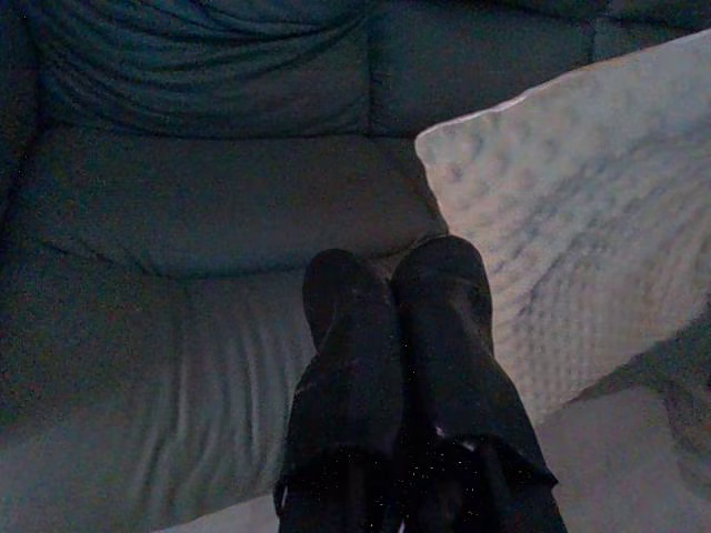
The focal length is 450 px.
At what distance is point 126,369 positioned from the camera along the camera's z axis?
1.223 feet

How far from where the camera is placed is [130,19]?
1.809 feet

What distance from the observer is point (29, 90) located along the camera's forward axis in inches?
21.71

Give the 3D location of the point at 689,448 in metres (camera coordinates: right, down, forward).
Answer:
(0.707, 0.386, 0.981)

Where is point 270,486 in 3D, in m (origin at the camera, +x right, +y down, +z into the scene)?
(-0.084, 0.202, 0.420)

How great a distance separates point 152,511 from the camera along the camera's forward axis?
37.2cm

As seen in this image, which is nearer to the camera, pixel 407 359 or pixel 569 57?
pixel 407 359

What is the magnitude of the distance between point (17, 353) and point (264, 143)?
1.431ft

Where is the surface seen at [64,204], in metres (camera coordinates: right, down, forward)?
(-0.320, -0.069, 0.487)

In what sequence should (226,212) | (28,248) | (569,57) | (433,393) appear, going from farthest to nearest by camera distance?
(569,57), (226,212), (28,248), (433,393)

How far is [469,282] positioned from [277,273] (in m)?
0.45

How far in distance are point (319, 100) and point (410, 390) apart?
2.357ft

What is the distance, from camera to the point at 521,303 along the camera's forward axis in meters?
0.20

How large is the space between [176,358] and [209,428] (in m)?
0.07

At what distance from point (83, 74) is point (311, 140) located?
31.9cm

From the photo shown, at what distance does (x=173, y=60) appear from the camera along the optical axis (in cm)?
58.7

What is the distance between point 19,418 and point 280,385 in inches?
7.67

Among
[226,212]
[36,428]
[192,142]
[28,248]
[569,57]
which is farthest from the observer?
[569,57]

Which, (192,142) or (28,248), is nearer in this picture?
(28,248)

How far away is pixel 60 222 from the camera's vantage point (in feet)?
1.54

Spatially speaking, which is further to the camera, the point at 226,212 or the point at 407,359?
the point at 226,212

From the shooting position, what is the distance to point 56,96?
58.3cm

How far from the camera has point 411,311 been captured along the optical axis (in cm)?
7.5
